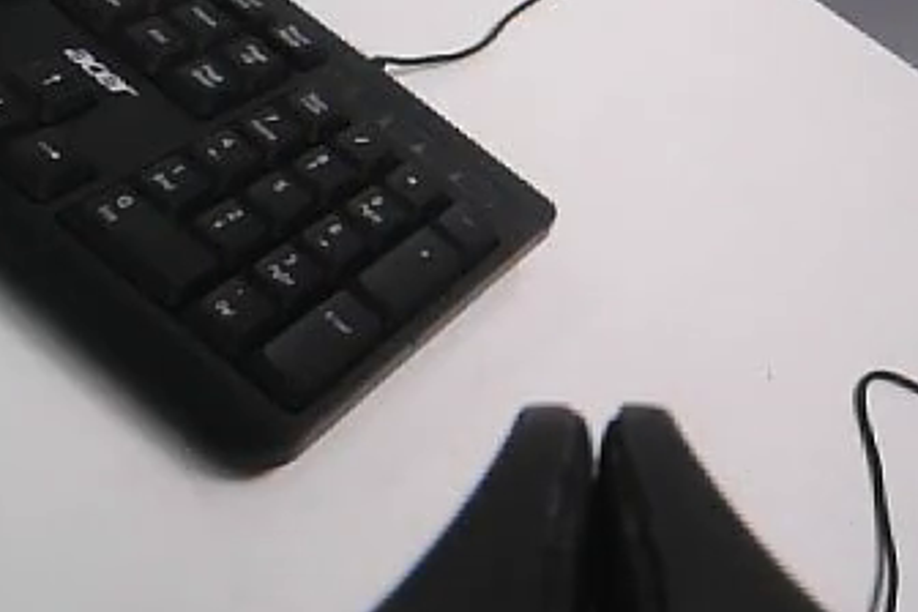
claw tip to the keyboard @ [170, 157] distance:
10 in.
